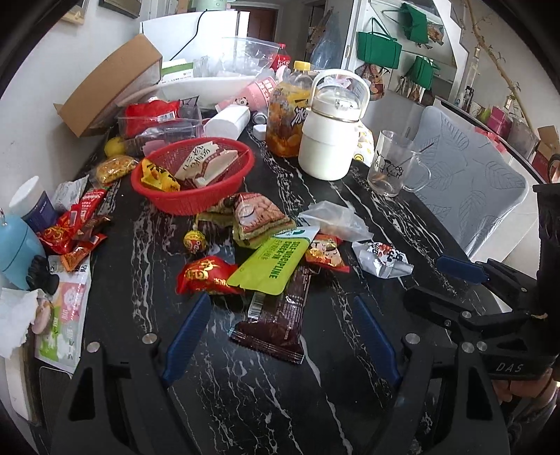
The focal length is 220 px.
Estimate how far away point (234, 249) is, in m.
0.251
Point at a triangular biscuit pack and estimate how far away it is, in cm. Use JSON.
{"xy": [259, 217], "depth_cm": 22.4}
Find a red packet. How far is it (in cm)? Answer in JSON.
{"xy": [204, 274], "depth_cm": 18.6}
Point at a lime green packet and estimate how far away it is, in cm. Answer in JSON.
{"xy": [276, 262], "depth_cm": 19.5}
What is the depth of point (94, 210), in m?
0.263
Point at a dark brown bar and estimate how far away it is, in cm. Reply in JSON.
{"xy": [280, 315], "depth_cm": 17.7}
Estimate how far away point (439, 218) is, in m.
0.526
